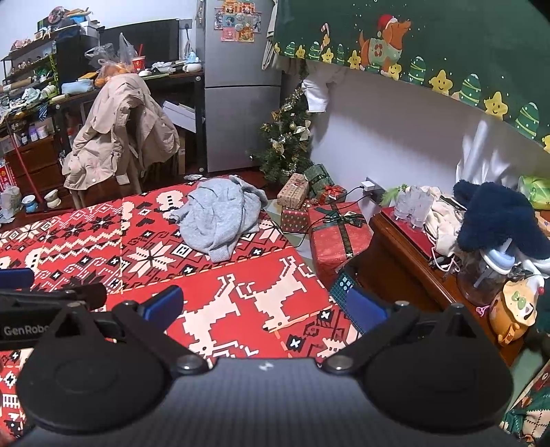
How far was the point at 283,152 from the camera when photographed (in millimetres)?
1478

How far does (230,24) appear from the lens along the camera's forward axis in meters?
1.154

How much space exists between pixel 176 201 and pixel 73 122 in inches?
62.26

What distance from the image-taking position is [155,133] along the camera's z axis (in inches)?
42.65

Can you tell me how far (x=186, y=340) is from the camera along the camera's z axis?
0.323 metres

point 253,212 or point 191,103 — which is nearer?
point 253,212

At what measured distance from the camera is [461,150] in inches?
24.17

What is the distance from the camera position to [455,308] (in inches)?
2.89

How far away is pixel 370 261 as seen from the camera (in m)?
0.658

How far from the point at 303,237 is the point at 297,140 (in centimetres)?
59.2

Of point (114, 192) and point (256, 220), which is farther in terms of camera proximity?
point (114, 192)

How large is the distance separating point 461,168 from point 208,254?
2.468ft

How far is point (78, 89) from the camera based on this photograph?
106.6 cm

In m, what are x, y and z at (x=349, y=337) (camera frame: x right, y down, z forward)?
(0.123, 0.163, 0.333)

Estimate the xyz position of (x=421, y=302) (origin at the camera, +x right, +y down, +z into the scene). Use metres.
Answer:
(0.356, 0.175, 0.483)

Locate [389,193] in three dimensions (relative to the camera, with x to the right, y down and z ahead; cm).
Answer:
(51.2, -13.3, 95.5)

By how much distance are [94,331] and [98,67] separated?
184.8 cm

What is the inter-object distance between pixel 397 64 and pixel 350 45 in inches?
9.56

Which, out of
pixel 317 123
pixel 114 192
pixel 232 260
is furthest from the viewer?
pixel 114 192

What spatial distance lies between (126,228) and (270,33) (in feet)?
4.129

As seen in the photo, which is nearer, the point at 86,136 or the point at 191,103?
the point at 86,136

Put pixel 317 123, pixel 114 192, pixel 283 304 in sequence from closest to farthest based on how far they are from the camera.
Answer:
pixel 283 304 → pixel 317 123 → pixel 114 192

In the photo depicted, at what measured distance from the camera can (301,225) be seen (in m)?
1.258
